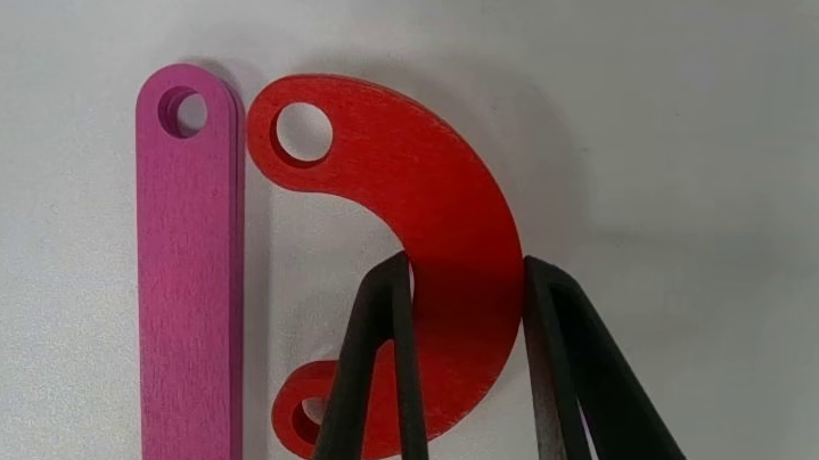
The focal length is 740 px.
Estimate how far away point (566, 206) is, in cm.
13.4
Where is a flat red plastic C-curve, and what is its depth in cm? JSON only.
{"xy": [424, 251], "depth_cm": 12.2}
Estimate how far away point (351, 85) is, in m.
0.122
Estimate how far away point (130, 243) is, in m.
0.144
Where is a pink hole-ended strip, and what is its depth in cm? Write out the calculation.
Position in the image: (187, 386)
Endpoints: (140, 386), (243, 386)
Size in pixels = 243 - 140 = 103 px
Actual size ≈ 2.0 cm
Distance from the camera = focal length · actual size / size in pixels = 740 · 2.0 / 103 = 14.4 cm
